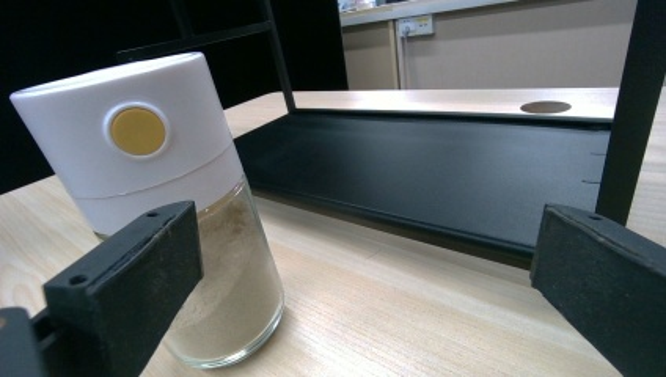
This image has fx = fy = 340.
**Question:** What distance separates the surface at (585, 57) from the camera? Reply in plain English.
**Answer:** About 1253 millimetres.

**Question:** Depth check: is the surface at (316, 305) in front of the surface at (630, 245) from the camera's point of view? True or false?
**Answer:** False.

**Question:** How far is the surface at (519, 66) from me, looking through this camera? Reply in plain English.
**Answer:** The depth is 1349 millimetres.

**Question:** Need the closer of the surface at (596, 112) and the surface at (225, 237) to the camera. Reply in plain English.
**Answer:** The surface at (225, 237) is the nearer one.

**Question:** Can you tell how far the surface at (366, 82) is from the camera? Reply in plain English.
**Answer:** 1613 millimetres, roughly.

